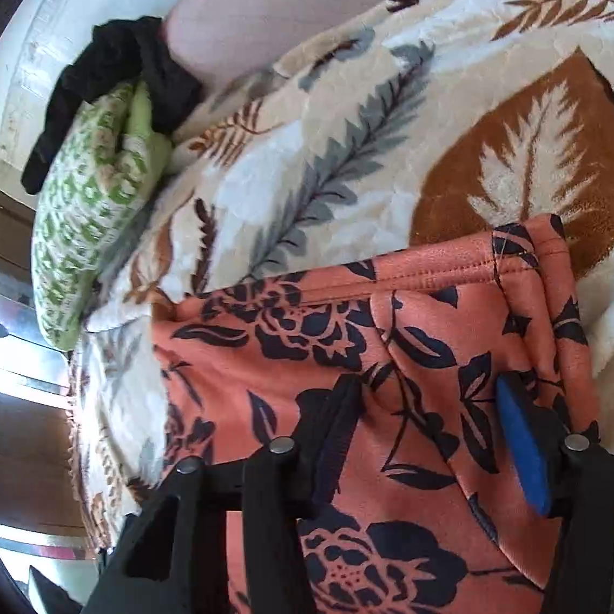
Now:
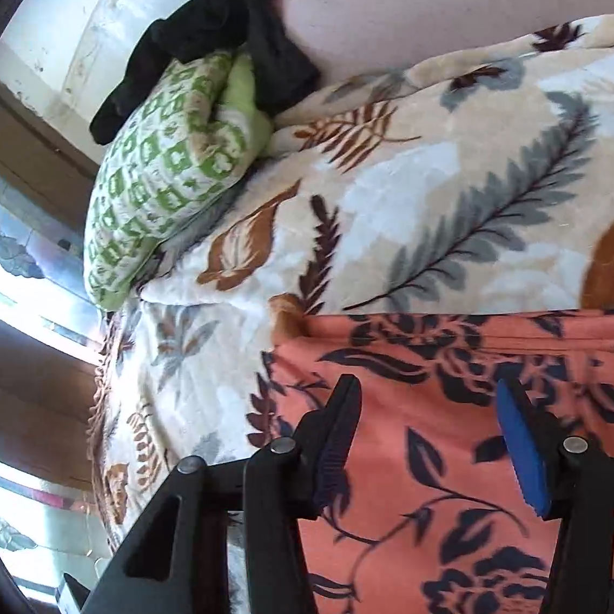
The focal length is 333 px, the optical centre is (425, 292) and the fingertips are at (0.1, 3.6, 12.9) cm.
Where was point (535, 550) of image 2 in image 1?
[350, 507]
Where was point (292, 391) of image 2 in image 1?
[172, 374]
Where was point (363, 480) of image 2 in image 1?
[224, 446]
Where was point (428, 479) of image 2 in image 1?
[265, 438]
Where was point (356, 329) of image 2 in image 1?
[204, 306]
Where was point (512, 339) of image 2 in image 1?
[325, 290]
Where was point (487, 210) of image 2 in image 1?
[325, 174]
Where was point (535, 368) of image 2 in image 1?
[340, 316]
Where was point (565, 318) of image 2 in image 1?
[378, 260]
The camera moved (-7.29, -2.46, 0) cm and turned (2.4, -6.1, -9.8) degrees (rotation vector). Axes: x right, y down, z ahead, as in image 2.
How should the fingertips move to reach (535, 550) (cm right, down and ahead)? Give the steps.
Match in image 1: (350, 507)
Lens distortion: too large to triangulate
Depth ~ 9.6 cm
Right of the camera ~ 4.3 cm
Down from the camera ~ 10.1 cm
From the fingertips = (right, down, depth) - fingertips = (4.3, 10.1, 9.6) - (0.1, 3.6, 12.9) = (4.2, 6.5, -3.3) cm
Would the fingertips close on that exact spot? no
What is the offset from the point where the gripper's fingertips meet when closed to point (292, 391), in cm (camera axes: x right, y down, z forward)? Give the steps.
Match in image 1: (172, 374)
Lens distortion: too large to triangulate
Depth ~ 17.6 cm
Right of the camera ~ -7.7 cm
Down from the camera ~ 5.7 cm
From the fingertips = (right, down, depth) - fingertips = (-7.7, 5.7, 17.6) - (0.1, 3.6, 12.9) = (-7.8, 2.1, 4.7) cm
Would the fingertips close on that exact spot? no
